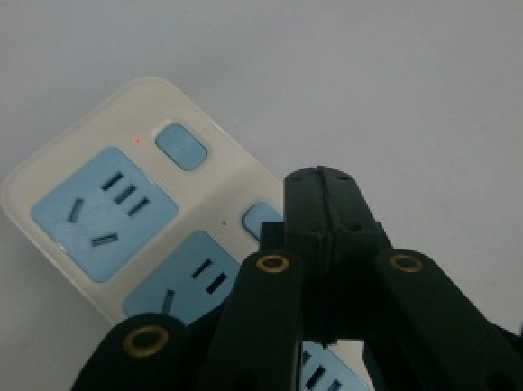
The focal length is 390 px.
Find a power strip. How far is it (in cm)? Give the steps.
Pixel: (143, 199)
Edge pixels: (71, 282), (223, 130)
Size in pixels = √((223 - 71)² + (282 - 130)²) = 215 px
Actual size ≈ 6.9 cm
Depth = focal length × actual size / size in pixels = 390 × 6.9 / 215 = 12.5 cm
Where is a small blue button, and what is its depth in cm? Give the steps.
Pixel: (177, 143)
Edge pixels: (165, 130), (198, 163)
Size in pixels = √((198 - 165)² + (163 - 130)²) = 47 px
Actual size ≈ 1.7 cm
Depth = focal length × actual size / size in pixels = 390 × 1.7 / 47 = 14.1 cm
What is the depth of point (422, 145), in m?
0.190
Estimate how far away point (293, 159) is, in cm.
17.7
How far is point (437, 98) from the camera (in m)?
0.200
